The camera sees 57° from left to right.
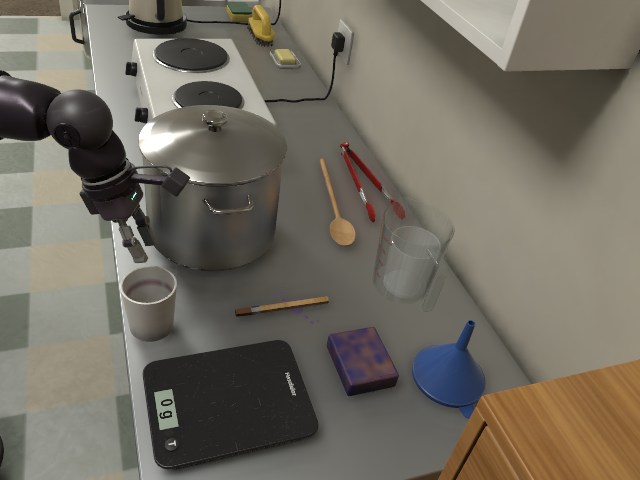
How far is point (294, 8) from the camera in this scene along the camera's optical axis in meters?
1.83

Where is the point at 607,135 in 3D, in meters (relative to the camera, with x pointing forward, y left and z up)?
(0.753, -0.364, 0.132)

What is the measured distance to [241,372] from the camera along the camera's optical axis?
86.2 centimetres

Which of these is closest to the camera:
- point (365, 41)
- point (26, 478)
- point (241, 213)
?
point (241, 213)

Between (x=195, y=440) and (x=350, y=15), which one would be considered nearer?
(x=195, y=440)

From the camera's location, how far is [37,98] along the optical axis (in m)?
0.69

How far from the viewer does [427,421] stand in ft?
2.83

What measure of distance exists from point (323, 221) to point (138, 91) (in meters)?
0.61

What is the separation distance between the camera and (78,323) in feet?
6.60

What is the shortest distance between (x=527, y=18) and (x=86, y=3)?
1776mm

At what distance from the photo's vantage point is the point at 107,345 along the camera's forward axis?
6.429ft

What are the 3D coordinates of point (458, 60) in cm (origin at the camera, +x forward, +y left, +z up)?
(104.1, -24.3, 31.4)

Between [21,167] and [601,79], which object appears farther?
[21,167]

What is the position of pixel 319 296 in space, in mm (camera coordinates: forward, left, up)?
(1026, 1, -97)

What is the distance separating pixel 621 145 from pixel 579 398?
36.2 centimetres

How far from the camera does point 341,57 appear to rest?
4.942 ft

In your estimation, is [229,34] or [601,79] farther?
[229,34]

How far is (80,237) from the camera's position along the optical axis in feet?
7.65

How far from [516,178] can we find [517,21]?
1.152 feet

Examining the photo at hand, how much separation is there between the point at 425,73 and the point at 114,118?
2.351 feet

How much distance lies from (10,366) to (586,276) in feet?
5.64

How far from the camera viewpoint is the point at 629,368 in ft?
1.83

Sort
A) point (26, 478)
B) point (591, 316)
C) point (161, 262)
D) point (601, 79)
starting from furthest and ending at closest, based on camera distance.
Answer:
point (26, 478) → point (161, 262) → point (591, 316) → point (601, 79)
